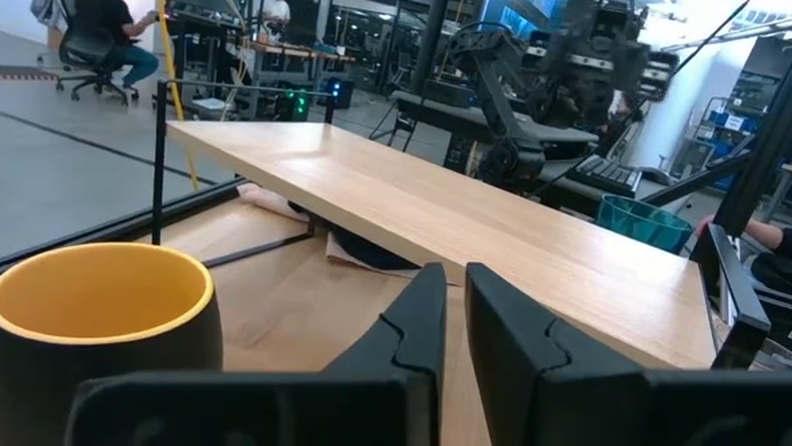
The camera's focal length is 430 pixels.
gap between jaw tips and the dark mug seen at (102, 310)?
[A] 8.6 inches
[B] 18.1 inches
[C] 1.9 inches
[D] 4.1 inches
A
